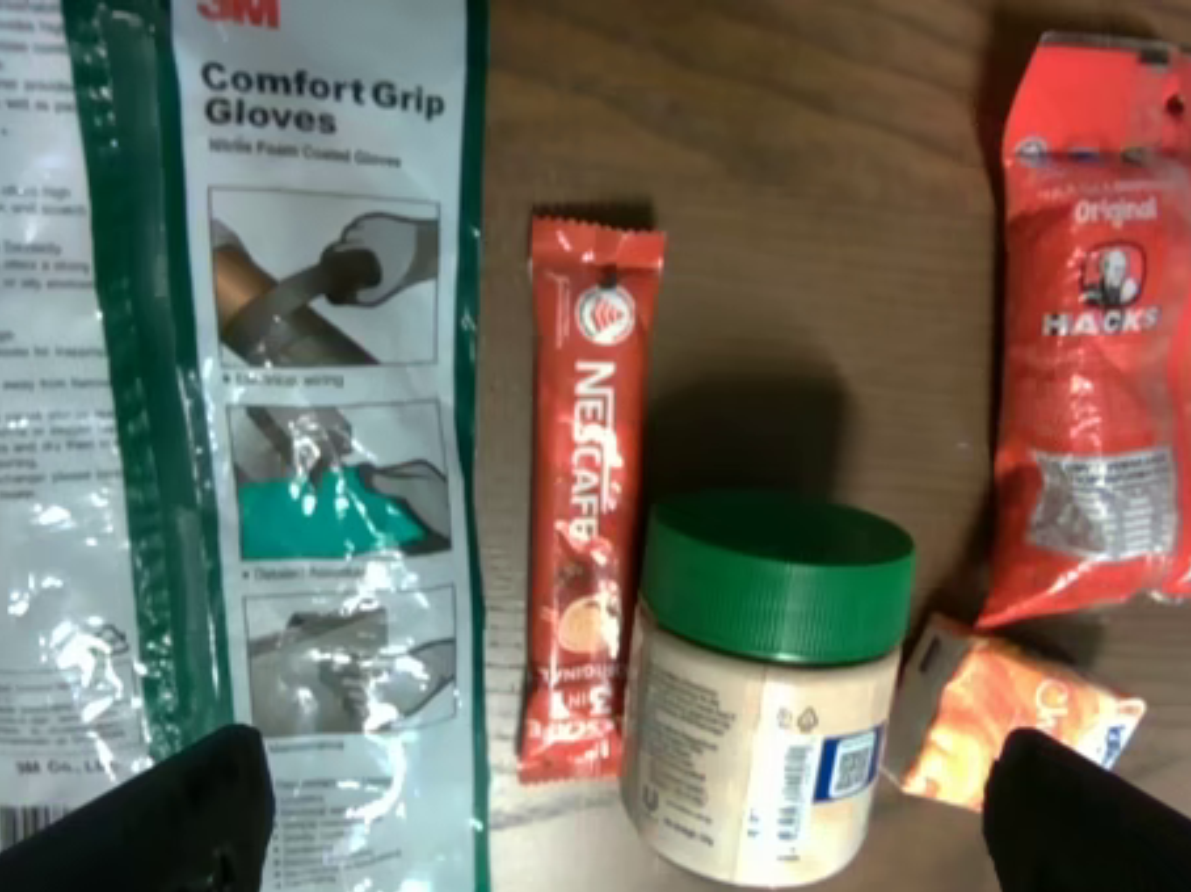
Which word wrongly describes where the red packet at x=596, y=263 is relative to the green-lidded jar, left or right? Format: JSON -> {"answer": "right"}
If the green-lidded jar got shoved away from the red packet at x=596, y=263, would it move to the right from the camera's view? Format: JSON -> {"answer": "yes"}
